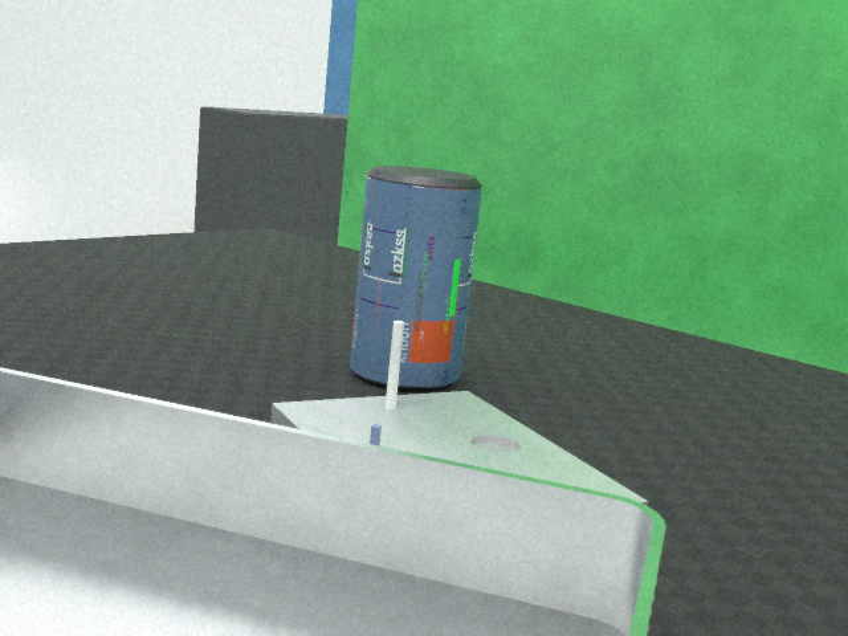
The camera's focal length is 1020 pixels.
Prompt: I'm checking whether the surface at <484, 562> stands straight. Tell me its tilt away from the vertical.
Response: Around 0°

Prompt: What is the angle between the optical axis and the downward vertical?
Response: Around 77°

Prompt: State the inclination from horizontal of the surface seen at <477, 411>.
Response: Around 0°

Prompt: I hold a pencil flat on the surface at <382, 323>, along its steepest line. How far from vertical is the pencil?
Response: Around 0°

